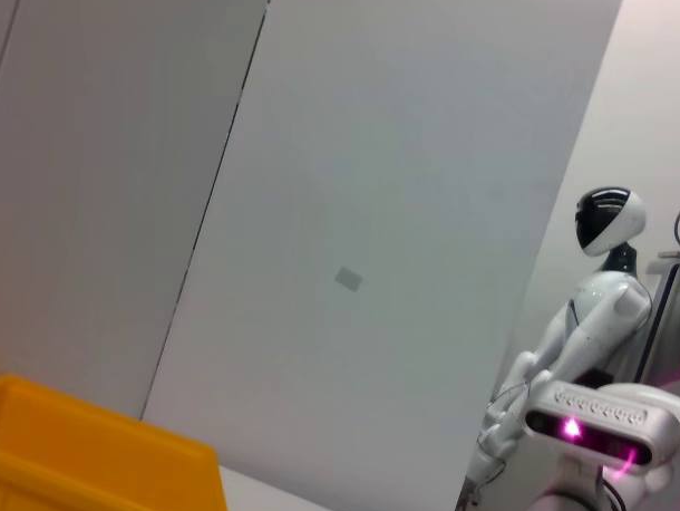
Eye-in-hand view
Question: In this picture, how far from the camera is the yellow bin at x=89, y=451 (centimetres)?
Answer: 53.3 centimetres.

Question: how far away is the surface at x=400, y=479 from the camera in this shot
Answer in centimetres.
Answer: 81.6 centimetres.

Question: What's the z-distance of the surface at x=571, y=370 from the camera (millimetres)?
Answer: 1887 millimetres.

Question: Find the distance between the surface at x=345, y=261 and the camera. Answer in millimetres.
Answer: 822 millimetres.

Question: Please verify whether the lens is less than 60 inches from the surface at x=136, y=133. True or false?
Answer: True.

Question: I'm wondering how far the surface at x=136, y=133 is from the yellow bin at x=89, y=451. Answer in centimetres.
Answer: 28.7 centimetres.

